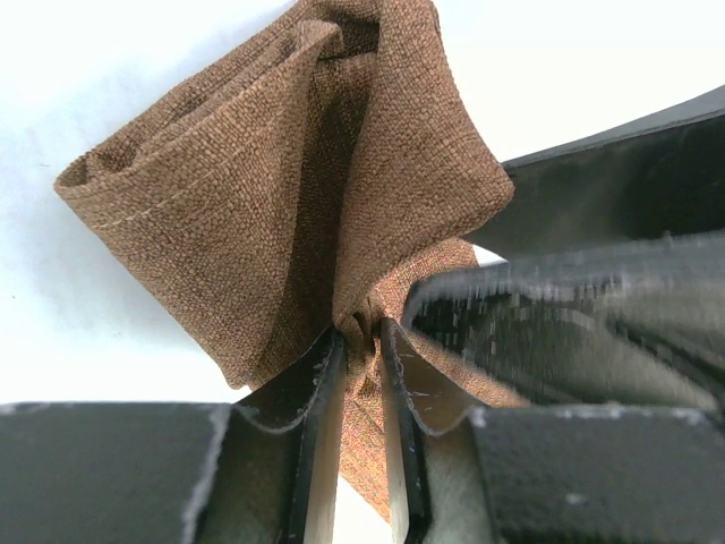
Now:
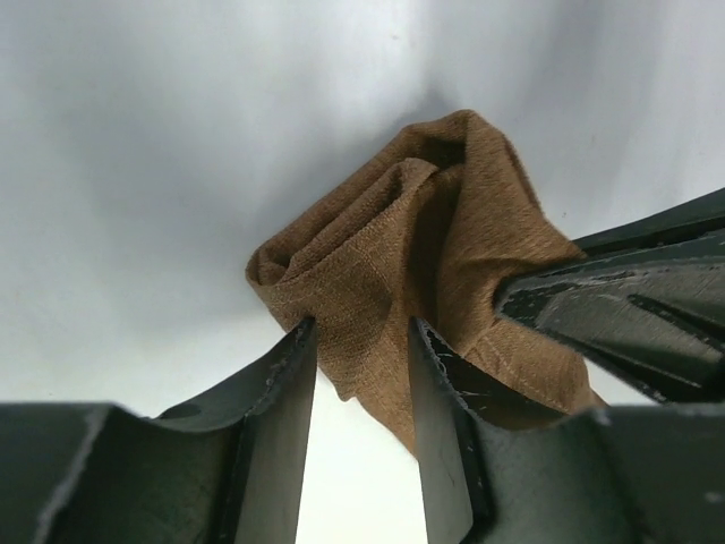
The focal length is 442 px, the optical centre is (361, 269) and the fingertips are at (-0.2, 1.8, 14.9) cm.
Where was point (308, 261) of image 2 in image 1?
[160, 147]
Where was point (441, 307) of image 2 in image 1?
[345, 247]
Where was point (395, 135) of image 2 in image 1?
[294, 5]
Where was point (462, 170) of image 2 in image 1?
[375, 54]
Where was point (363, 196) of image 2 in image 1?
[243, 72]
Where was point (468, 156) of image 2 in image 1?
[383, 31]
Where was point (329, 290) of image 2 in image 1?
[195, 199]
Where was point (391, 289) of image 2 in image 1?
[290, 213]
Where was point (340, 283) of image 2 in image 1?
[214, 187]
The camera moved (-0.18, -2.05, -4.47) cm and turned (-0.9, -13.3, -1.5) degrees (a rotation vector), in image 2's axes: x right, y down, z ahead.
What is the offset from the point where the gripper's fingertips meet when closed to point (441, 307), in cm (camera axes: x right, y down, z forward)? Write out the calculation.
In image 1: (345, 247)
Lens distortion: small
Corrected for the turn = (345, 247) rotated by (0.9, 13.3, 1.5) degrees = (449, 240)
Disparity in y = 240 - 307 = -67 px
Pixels from centre = 240 - 269 = -29 px
Depth = (focal length × move down - pixels from centre × move ahead) / disparity = (442 × (-2.05) - (-29) × (-4.47)) / (-67) = (-906.1 - 129.63) / (-67) = -1035.73 / (-67) = 15.5 cm
Right of the camera = (x - centre x) × depth / focal length = (441 - 361) × 15.5 / 442 = 2.8 cm
Down from the camera = (y - centre y) × depth / focal length = (307 - 269) × 15.5 / 442 = 1.3 cm
From the fingertips = (right, down, depth) - fingertips = (2.8, 1.3, 15.5) - (-0.2, 1.8, 14.9) = (3.0, -0.5, 0.6) cm
Would the fingertips close on that exact spot? maybe
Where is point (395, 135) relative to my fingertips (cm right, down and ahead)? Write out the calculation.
In image 1: (294, 5)
Lens distortion: small
Corrected for the turn = (294, 5) rotated by (0.9, 13.3, 1.5) degrees = (404, -3)
Disparity in y = -3 - 135 = -138 px
Pixels from centre = -3 - 269 = -272 px
Depth = (focal length × move down - pixels from centre × move ahead) / disparity = (442 × (-2.05) - (-272) × (-4.47)) / (-138) = (-906.1 - 1215.84) / (-138) = -2121.94 / (-138) = 15.4 cm
Right of the camera = (x - centre x) × depth / focal length = (395 - 361) × 15.4 / 442 = 1.2 cm
Down from the camera = (y - centre y) × depth / focal length = (135 - 269) × 15.4 / 442 = -4.7 cm
From the fingertips = (right, down, depth) - fingertips = (1.2, -4.7, 15.4) - (-0.2, 1.8, 14.9) = (1.4, -6.5, 0.5) cm
Would the fingertips close on that exact spot? no
